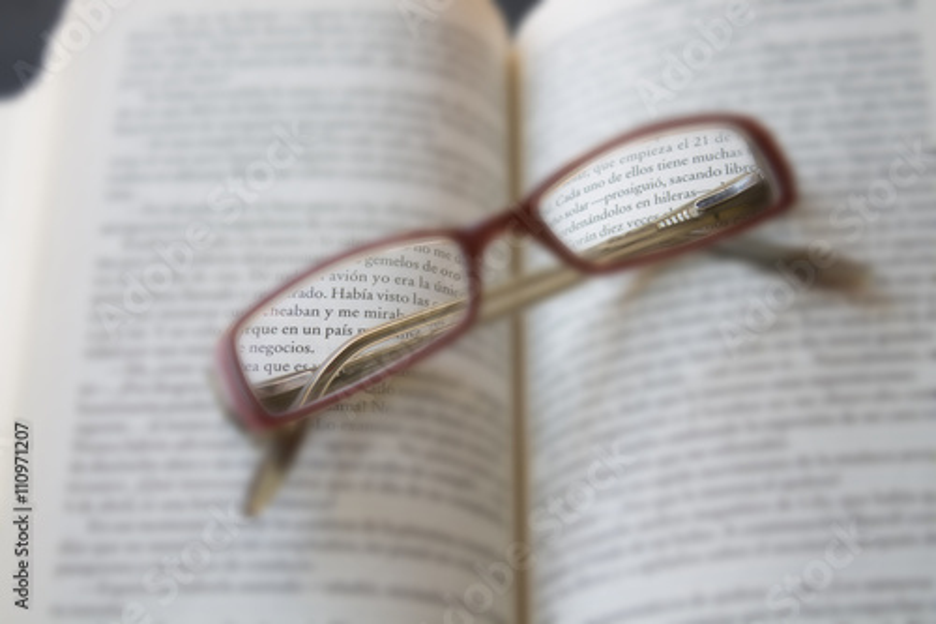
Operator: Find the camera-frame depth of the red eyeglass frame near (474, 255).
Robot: From the viewpoint of this photo, the red eyeglass frame near (474, 255) is 0.332 m away.
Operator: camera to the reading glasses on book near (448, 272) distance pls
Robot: The estimated depth of the reading glasses on book near (448, 272) from the camera is 0.324 m.
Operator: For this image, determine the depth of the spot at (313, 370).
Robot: In this image, the depth of the spot at (313, 370) is roughly 0.304 m.
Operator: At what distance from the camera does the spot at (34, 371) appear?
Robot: Looking through the camera, the spot at (34, 371) is about 0.322 m away.
